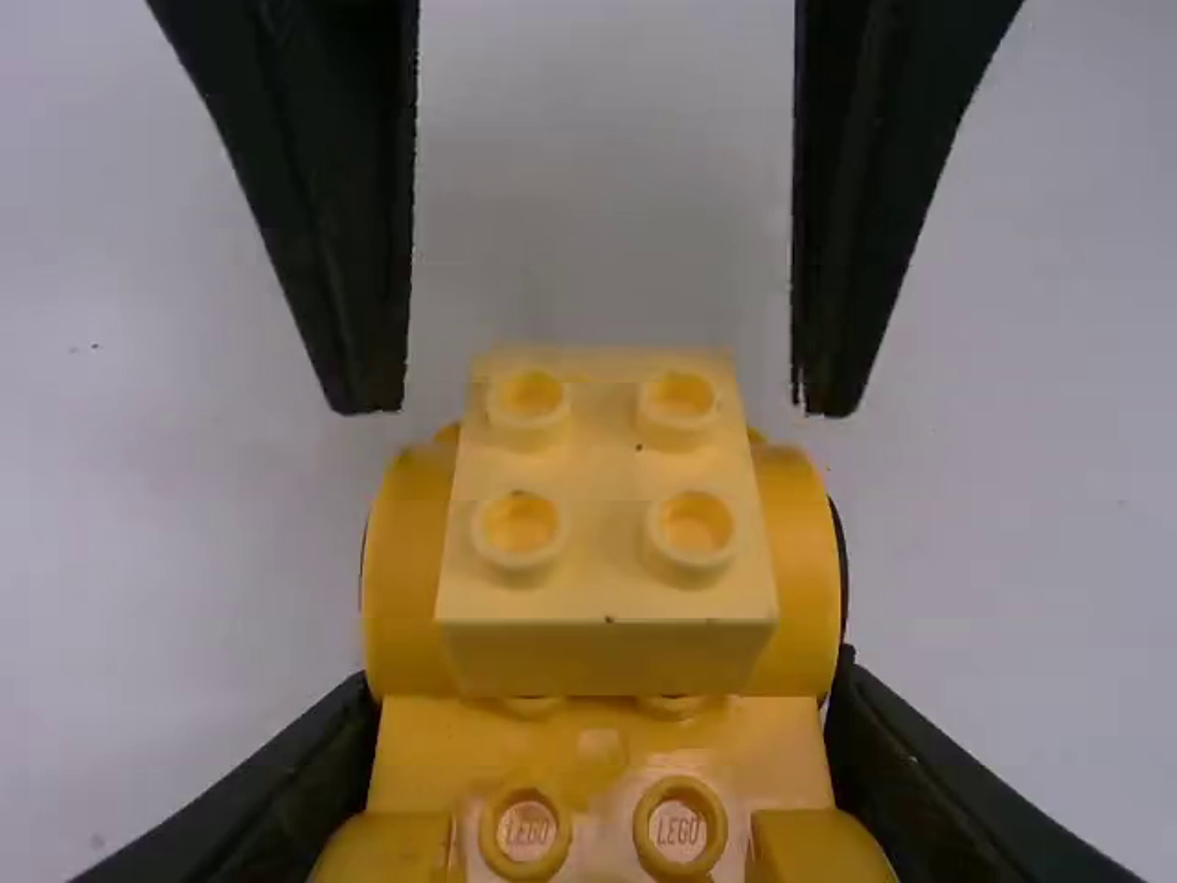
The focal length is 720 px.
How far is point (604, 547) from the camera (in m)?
0.073
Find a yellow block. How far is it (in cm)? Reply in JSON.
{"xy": [607, 561], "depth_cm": 7.3}
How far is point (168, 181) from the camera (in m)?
0.166
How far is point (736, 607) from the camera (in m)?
0.070
